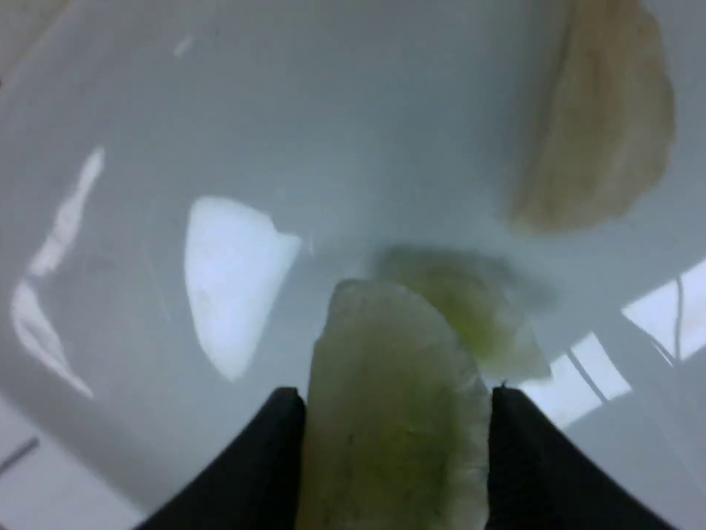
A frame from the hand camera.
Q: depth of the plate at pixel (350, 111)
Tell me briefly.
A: 5.4 inches from the camera.
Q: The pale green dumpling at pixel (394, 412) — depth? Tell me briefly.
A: I'd estimate 4.0 inches.
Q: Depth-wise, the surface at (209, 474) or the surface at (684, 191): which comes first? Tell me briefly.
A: The nearer one is the surface at (209, 474).
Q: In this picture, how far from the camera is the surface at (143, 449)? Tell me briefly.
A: It's roughly 6.6 inches from the lens.
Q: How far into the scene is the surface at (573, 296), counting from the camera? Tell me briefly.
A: Somewhere near 6.2 inches.
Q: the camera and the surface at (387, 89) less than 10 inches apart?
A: Yes.
